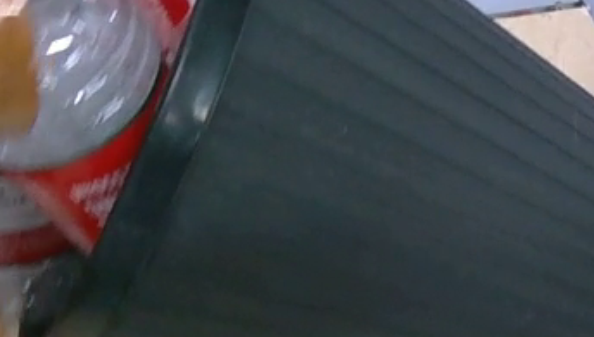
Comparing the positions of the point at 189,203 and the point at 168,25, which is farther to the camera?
the point at 168,25

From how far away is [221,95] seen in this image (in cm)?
23.5

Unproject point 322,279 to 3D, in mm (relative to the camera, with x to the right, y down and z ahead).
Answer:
(9, 40, 271)

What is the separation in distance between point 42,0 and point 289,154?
0.080 m

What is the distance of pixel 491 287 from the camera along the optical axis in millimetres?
294

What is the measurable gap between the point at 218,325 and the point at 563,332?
0.508ft

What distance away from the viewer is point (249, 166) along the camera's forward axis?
0.245 meters

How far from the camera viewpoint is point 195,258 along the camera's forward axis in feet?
0.825

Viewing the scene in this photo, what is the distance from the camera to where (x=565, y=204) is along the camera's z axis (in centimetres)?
30.4

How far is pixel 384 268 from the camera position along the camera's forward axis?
0.903 feet

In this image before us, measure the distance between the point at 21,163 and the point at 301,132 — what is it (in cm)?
8.1

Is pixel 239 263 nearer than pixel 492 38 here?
Yes

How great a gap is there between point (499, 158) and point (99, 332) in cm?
15.9

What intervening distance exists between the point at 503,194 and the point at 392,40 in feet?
0.243

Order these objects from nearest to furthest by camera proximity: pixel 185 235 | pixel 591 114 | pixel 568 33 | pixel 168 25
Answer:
pixel 185 235 → pixel 168 25 → pixel 591 114 → pixel 568 33

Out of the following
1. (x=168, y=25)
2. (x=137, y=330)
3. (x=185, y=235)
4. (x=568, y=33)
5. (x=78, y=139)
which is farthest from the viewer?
(x=568, y=33)

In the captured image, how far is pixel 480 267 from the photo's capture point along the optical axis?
11.39 inches

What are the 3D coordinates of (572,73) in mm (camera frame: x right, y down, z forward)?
(251, -89, 660)

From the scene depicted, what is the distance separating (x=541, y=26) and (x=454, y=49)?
1.379ft

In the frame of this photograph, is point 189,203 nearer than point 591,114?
Yes

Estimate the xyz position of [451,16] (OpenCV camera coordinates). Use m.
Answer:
(0.062, -0.061, 0.302)

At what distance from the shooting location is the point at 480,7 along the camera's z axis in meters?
0.665

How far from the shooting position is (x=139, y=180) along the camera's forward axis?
0.235 meters
